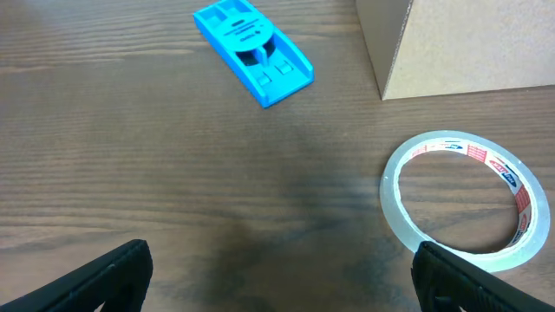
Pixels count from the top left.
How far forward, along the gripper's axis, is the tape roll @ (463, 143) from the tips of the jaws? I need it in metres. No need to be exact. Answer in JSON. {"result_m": 0.11}
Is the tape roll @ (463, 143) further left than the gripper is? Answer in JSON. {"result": false}
